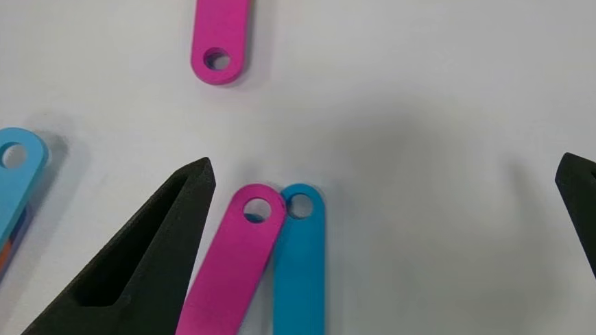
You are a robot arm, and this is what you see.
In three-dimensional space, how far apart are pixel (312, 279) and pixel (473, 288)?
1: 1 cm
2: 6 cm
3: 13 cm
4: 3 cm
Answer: 2
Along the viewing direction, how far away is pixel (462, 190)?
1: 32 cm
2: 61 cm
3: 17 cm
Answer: 3
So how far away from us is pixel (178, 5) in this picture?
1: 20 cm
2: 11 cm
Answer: 1
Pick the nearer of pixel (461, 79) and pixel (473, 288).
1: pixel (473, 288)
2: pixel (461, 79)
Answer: 1
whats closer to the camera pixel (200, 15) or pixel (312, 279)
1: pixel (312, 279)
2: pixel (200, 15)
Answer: 1
